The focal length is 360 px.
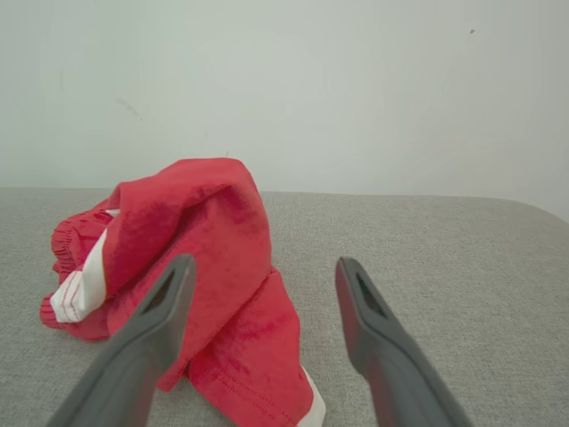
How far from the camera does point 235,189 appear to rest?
19.3 centimetres

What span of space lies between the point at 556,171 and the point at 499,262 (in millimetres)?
445

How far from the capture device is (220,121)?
24.29 inches

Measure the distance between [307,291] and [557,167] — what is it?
608mm

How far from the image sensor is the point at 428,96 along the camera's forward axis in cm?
59.8

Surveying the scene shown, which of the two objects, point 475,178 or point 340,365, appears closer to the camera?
point 340,365

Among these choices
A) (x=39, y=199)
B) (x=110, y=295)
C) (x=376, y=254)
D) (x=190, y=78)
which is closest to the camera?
(x=110, y=295)

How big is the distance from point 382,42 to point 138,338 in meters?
0.60

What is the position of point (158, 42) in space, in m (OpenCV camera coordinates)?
(-0.197, -0.268, 0.571)

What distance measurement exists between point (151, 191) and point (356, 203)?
0.30 metres

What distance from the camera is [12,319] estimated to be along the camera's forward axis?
0.23 m

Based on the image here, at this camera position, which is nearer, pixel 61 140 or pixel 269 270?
pixel 269 270

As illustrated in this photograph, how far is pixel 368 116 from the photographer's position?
61.0 cm

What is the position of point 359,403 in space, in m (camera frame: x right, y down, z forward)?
(0.041, 0.104, 0.189)

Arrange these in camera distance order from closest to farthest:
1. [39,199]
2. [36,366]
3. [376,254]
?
1. [36,366]
2. [376,254]
3. [39,199]

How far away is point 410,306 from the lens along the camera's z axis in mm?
260

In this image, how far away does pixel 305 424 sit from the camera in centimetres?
16.6

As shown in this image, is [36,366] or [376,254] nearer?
[36,366]

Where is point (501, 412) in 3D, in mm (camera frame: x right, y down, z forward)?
(120, 110, 190)

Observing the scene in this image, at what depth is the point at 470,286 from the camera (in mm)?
289

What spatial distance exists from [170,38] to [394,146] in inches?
15.85

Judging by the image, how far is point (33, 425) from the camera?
16.9 centimetres

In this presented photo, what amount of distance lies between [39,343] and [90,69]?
1.701 ft
